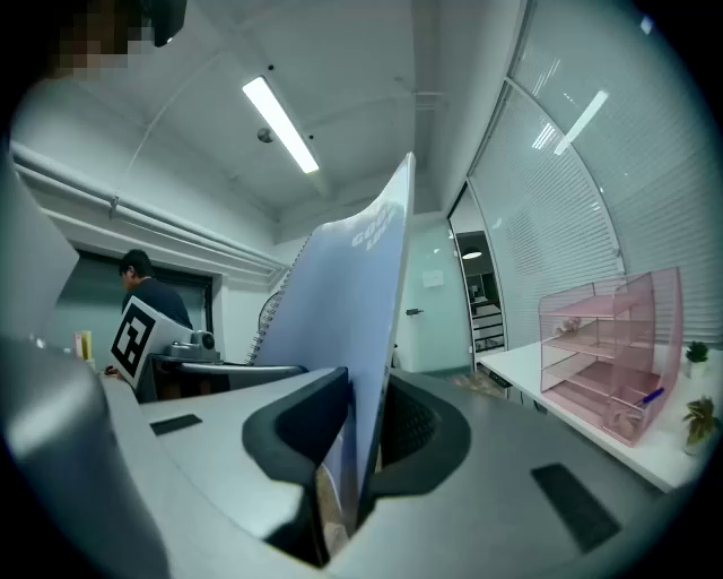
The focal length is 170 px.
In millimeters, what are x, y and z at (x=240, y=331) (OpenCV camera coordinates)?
(-1775, 674, 2112)

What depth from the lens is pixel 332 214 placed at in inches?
112.89

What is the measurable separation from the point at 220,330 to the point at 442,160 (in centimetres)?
376.7

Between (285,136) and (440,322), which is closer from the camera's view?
(285,136)

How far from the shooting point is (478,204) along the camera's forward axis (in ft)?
4.64

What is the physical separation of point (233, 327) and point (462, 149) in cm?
355.9

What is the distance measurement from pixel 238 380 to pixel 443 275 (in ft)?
8.16

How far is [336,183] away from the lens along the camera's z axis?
282.3 cm

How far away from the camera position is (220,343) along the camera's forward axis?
5.908 feet

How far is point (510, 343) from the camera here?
1.18m

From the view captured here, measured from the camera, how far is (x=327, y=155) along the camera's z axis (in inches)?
85.69

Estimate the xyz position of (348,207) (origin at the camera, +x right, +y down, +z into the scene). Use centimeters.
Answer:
(-25.2, -136.0, 282.6)

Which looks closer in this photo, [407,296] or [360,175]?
[407,296]

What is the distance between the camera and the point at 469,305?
213.5cm

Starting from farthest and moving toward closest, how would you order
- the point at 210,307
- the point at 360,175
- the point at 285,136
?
the point at 360,175 → the point at 210,307 → the point at 285,136

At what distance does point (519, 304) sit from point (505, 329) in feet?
1.03

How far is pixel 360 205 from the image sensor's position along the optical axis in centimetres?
278.1

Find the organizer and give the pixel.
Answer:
(611, 352)
